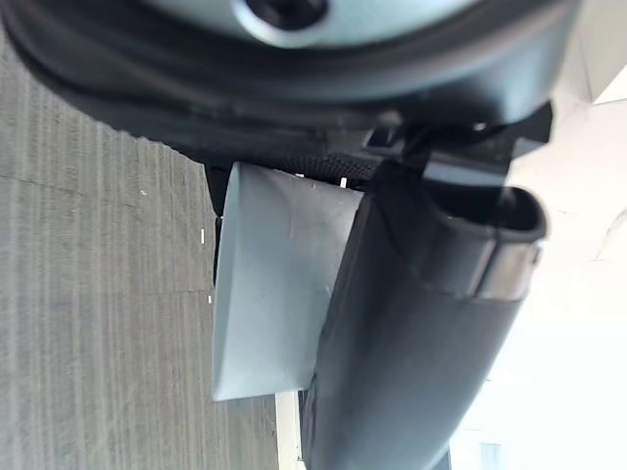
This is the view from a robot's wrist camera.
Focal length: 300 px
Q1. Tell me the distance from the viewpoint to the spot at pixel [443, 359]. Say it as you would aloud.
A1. six centimetres

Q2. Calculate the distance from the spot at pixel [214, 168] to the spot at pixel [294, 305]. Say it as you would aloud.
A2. seven centimetres

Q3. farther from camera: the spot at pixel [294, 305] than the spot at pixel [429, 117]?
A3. yes

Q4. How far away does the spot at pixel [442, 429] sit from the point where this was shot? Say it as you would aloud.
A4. seven centimetres

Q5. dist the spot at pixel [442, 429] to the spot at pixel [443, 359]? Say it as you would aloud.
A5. two centimetres

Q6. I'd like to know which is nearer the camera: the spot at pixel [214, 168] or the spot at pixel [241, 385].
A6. the spot at pixel [241, 385]

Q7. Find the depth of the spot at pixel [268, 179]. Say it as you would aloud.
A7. ten centimetres

